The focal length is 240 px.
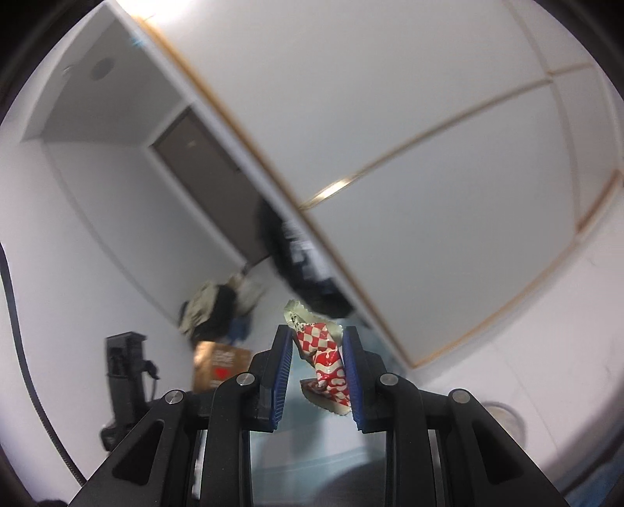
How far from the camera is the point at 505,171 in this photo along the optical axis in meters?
0.365

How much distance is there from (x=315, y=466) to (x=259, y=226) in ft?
1.824

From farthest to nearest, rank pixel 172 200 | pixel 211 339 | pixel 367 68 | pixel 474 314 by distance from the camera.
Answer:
pixel 172 200
pixel 211 339
pixel 474 314
pixel 367 68

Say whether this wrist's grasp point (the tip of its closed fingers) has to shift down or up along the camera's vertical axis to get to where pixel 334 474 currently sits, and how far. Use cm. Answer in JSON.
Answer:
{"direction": "down", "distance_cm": 26.6}

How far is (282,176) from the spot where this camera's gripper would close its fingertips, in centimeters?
30.6

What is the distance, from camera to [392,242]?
0.433 m

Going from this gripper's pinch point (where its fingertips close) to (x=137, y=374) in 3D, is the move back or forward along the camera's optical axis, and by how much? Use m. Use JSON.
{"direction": "forward", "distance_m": 0.022}

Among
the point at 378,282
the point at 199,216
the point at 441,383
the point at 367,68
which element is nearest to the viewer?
the point at 367,68

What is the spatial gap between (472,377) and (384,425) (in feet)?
2.444

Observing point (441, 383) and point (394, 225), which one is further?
point (441, 383)

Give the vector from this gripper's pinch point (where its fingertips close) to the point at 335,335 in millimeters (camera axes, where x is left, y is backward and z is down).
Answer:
(-8, 5, -2)

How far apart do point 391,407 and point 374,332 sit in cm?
55.0

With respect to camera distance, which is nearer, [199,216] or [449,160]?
[449,160]

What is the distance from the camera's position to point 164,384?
107.3cm

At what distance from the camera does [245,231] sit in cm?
262.3

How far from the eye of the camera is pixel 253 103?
0.993 ft

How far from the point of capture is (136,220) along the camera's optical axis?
4.977ft

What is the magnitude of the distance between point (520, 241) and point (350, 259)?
1.509ft

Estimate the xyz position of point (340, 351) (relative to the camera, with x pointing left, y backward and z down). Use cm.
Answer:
(-1.1, -11.9, 4.2)

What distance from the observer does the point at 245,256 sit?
2766mm

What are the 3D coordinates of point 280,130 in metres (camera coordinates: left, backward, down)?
(0.058, -0.329, -0.219)

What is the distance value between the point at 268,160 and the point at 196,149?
2419 mm

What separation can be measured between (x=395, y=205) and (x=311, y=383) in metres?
0.361

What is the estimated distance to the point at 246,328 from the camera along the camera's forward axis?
1.730m

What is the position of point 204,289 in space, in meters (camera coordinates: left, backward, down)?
(0.813, -1.590, 0.144)

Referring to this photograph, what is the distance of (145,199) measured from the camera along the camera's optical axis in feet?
5.661
